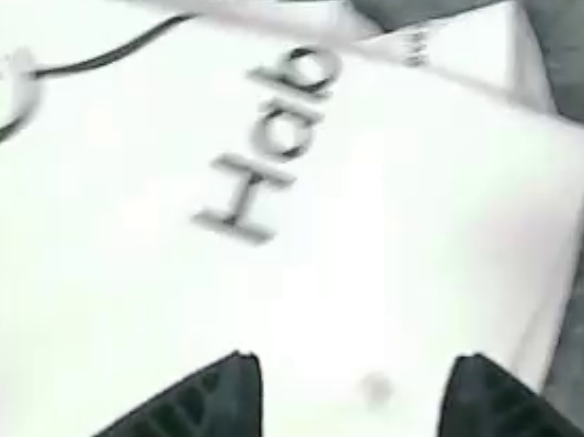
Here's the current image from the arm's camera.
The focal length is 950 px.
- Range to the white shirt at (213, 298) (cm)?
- 24.3 centimetres
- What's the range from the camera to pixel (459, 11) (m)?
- 0.270 metres
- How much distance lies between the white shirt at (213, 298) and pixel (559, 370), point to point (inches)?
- 3.6 inches
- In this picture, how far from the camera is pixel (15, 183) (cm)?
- 25.3 centimetres
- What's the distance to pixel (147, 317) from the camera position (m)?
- 0.244 metres
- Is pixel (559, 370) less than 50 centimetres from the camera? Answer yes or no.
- Yes
